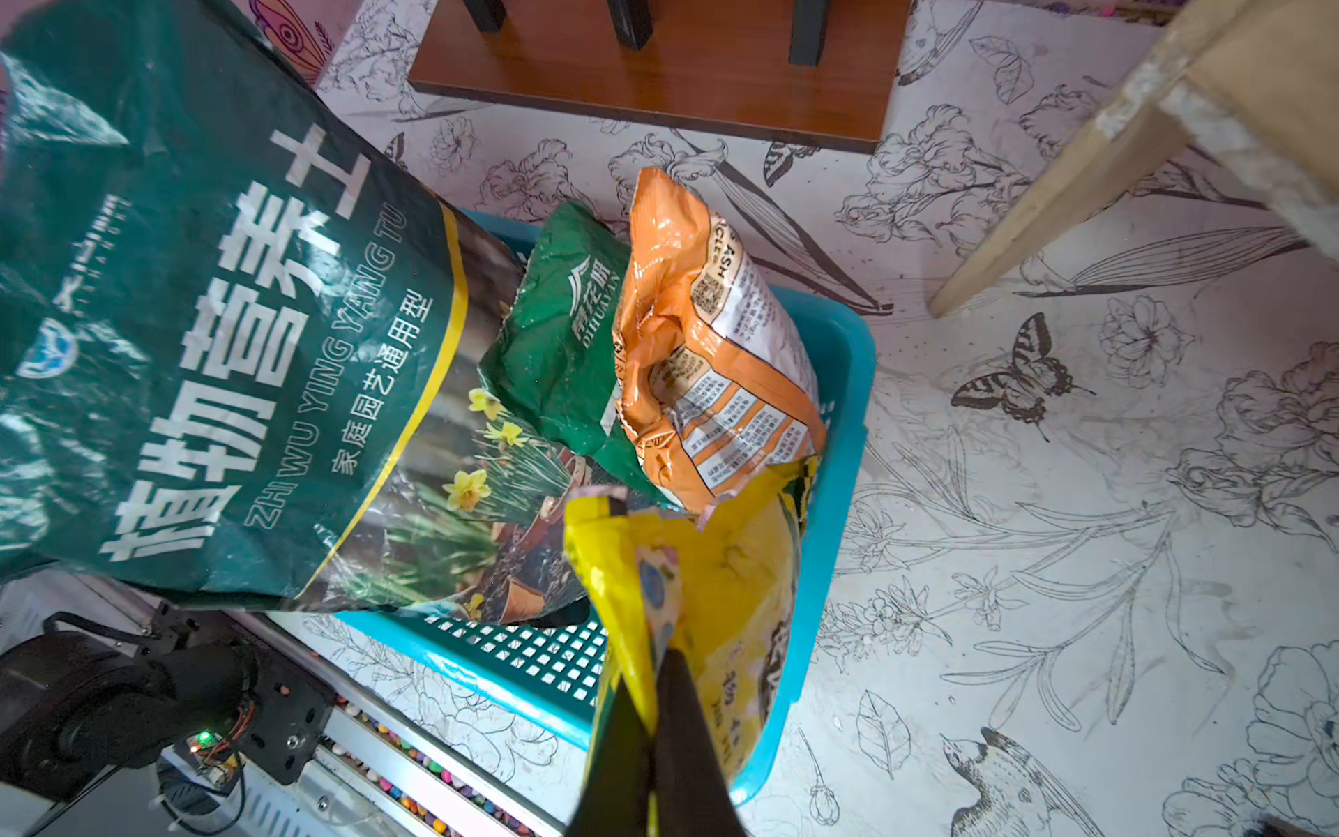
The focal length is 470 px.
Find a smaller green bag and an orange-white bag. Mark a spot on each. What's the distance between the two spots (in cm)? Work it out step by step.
Smaller green bag: at (546, 367), depth ≈ 23.1 cm
Orange-white bag: at (718, 402), depth ≈ 22.1 cm
Gap across the image ≈ 8.5 cm
Depth gap = 23.1 - 22.1 = 1.0 cm
Total distance = √(gap across the image² + depth gap²) = √(8.5² + 1.0²) = 8.6 cm
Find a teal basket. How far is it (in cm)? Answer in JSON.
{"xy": [532, 669], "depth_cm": 28.1}
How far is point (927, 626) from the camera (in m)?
0.325
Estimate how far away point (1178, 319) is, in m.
0.333
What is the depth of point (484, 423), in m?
0.245
